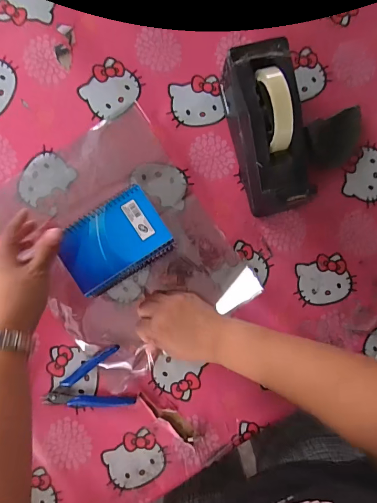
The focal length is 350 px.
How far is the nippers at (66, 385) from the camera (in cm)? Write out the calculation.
Edges: (45, 397), (136, 396)
Real size ≈ 12.6 cm
Apparent size = sqrt((136 - 45)^2 + (397 - 396)^2) = 91 px
Distance from the camera = focal length * real size / apparent size = 350 * 12.6 / 91 = 48.5 cm
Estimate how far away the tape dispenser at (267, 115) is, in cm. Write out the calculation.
Edges: (251, 42), (284, 211)
Real size ≈ 22.0 cm
Apparent size = sqrt((284 - 251)^2 + (211 - 42)^2) = 172 px
Distance from the camera = focal length * real size / apparent size = 350 * 22.0 / 172 = 44.8 cm
